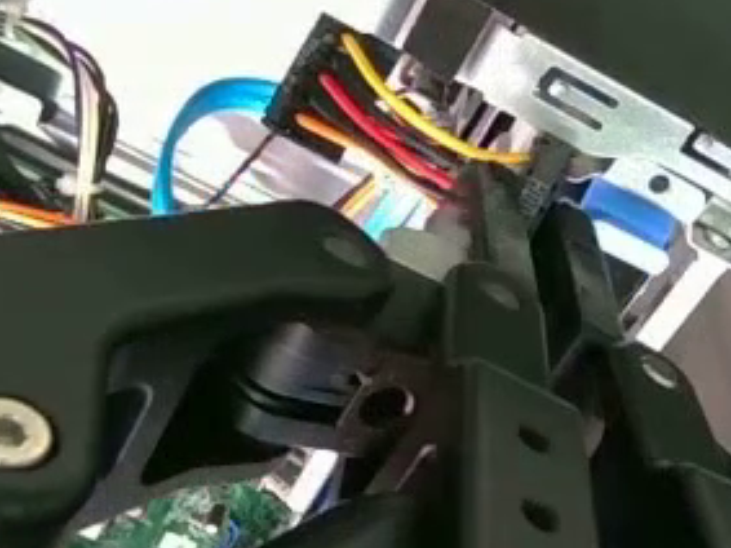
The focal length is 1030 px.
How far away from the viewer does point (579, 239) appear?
159mm

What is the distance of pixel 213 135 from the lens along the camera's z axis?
1.122 feet

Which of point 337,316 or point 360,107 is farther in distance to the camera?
point 360,107

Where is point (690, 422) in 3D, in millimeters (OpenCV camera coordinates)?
(40, 18, 121)

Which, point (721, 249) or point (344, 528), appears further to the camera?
point (721, 249)

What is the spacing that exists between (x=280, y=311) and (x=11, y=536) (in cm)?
4.1

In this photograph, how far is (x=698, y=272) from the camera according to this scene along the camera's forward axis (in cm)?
17.5

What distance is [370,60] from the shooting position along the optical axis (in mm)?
170

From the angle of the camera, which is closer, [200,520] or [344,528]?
[344,528]

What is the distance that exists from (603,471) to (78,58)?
0.703ft

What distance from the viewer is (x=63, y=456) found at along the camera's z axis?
2.87 inches

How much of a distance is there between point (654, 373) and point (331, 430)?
0.045 metres

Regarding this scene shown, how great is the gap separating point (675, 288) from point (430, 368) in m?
0.082

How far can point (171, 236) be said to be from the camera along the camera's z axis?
103 millimetres

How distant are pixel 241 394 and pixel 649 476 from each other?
0.148ft

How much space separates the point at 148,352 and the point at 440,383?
0.030 m

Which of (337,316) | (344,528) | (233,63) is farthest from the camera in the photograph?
(233,63)

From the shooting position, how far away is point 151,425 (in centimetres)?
10.2

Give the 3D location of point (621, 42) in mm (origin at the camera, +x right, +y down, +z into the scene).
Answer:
(35, -32, 139)

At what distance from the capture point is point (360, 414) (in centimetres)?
11.3

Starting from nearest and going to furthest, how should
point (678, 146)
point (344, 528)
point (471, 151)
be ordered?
1. point (344, 528)
2. point (678, 146)
3. point (471, 151)

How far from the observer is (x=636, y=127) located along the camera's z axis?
5.86 inches

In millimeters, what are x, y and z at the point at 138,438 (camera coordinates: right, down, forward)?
(-22, 16, 102)
